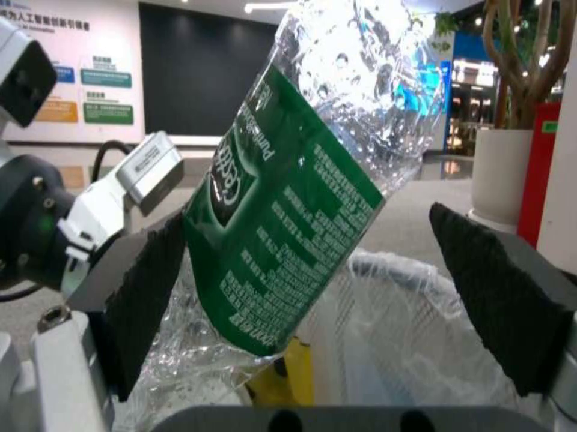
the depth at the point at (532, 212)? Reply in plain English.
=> Looks like 142.1 centimetres.
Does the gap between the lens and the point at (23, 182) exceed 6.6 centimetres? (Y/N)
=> Y.
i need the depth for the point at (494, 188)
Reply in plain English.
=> I'd estimate 162.7 centimetres.
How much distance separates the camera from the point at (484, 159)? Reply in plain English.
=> The depth is 165.7 centimetres.
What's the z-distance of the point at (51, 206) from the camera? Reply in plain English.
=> Maybe 16.7 centimetres.
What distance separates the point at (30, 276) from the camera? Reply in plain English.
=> Estimated at 16.5 centimetres.
